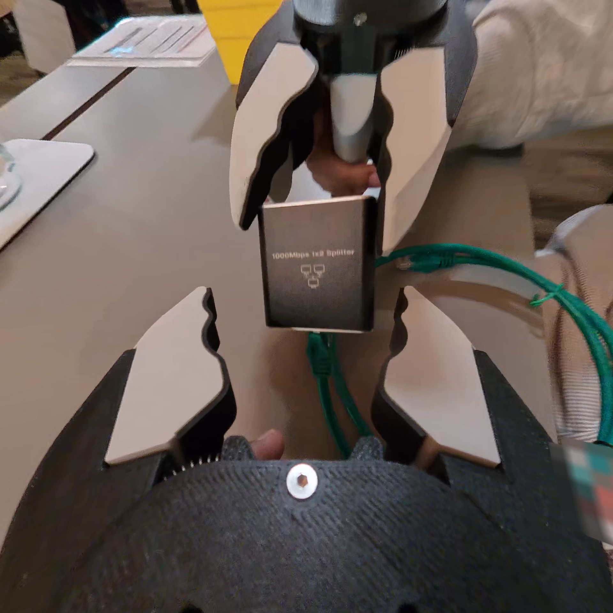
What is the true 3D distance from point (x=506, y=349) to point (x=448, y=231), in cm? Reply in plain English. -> Measured point to point, point (x=506, y=349) and point (x=448, y=231) are 10.4cm apart.
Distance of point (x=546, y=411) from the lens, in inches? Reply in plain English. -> Point (x=546, y=411) has a depth from the camera of 5.9in.
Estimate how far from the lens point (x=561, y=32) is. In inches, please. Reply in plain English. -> From where the picture was taken, point (x=561, y=32) is about 7.2in away.
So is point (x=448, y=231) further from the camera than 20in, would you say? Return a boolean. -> False
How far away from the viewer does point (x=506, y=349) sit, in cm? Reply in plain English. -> The estimated depth of point (x=506, y=349) from the camera is 16.9cm.
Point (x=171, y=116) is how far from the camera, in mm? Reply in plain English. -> The camera sees point (x=171, y=116) at a depth of 353mm.
